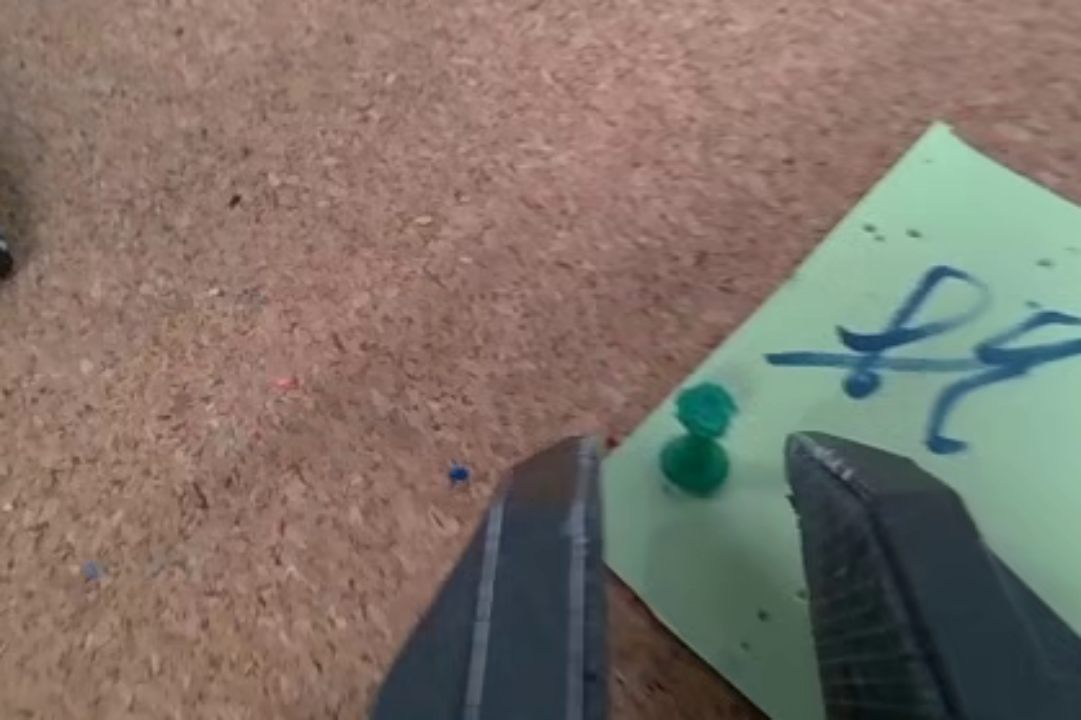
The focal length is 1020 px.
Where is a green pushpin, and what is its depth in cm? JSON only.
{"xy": [690, 460], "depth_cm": 11.4}
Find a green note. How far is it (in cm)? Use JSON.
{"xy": [1064, 362], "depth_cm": 11.5}
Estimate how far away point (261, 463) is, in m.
0.123
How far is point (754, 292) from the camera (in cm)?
12.6
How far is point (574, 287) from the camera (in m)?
0.130
